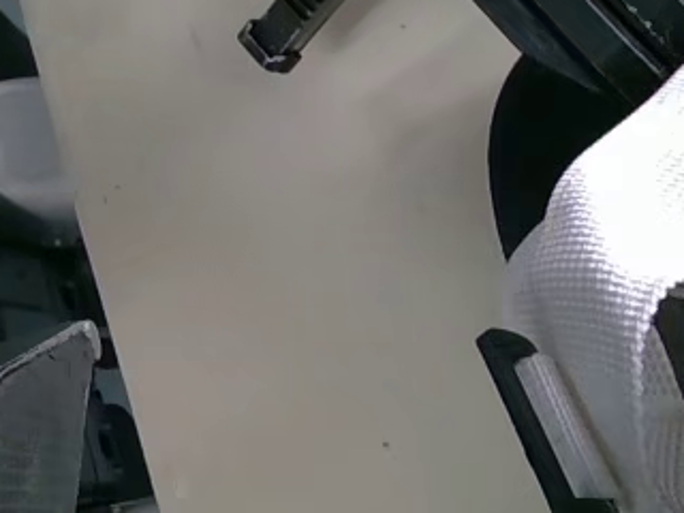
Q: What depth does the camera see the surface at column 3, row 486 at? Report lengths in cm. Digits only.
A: 7.5
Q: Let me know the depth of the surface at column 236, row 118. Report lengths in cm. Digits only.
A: 21.4
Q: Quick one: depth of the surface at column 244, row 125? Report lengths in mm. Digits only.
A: 212
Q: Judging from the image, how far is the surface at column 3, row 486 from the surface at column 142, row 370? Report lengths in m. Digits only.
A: 0.143
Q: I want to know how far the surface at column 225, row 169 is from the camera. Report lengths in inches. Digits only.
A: 8.4
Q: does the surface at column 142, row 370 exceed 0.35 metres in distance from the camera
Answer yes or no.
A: No.
